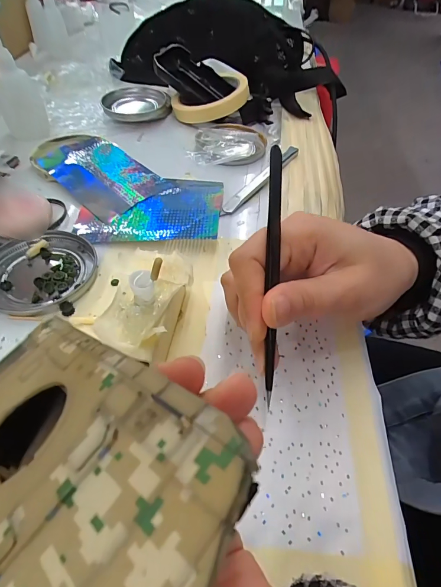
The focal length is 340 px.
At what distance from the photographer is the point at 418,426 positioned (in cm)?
36.3

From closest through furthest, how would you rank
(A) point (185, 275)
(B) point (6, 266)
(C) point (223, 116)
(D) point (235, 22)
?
(A) point (185, 275) < (B) point (6, 266) < (C) point (223, 116) < (D) point (235, 22)

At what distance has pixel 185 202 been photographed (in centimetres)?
30.7

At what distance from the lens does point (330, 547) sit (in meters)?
0.153

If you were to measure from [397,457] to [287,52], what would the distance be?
1.823 ft

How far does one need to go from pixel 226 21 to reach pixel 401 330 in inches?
17.89

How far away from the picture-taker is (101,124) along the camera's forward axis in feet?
1.341

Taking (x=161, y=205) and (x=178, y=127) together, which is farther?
(x=178, y=127)

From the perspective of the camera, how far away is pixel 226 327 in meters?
0.229

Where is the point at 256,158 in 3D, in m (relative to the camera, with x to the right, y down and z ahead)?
(0.039, -0.147, 0.373)

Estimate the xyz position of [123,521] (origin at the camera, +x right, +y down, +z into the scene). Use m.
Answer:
(-0.013, 0.030, 0.045)

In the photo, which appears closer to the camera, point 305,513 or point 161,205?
point 305,513

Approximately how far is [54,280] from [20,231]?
0.212 feet

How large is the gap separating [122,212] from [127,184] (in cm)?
3.6

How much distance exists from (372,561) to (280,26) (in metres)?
0.610

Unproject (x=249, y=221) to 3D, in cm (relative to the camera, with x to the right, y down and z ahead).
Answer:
(2.6, -6.4, 30.8)

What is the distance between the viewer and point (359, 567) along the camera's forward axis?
5.80 inches

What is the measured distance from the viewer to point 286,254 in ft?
0.593

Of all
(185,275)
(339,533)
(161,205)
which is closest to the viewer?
(339,533)

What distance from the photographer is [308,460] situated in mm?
177

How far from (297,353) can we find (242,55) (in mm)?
471

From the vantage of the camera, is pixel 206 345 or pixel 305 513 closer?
pixel 305 513

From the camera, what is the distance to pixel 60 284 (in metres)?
0.246
